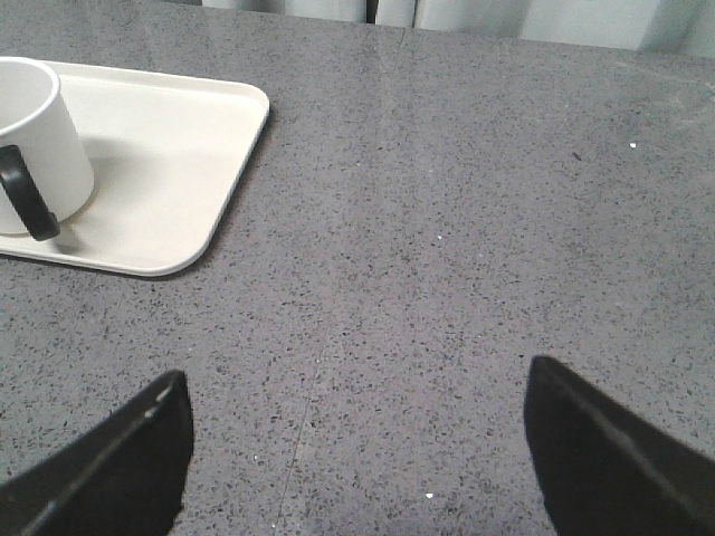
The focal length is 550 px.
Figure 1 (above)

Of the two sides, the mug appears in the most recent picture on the left.
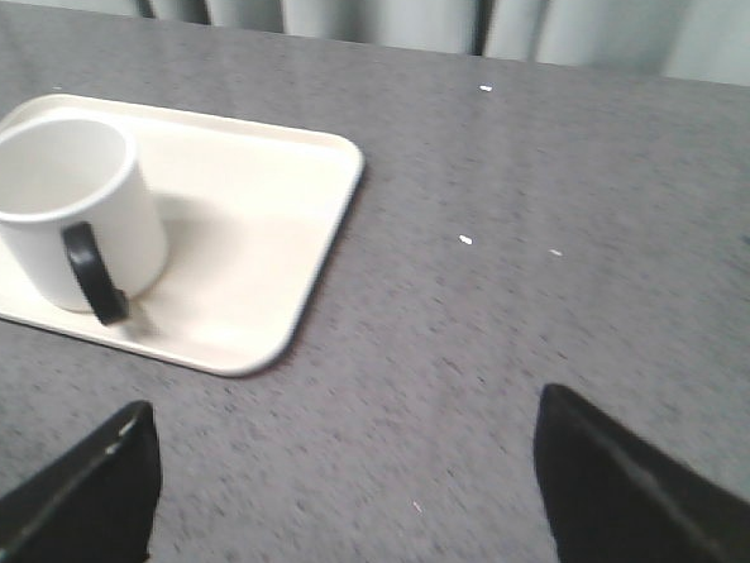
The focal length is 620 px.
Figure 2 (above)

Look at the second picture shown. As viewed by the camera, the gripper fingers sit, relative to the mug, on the right.
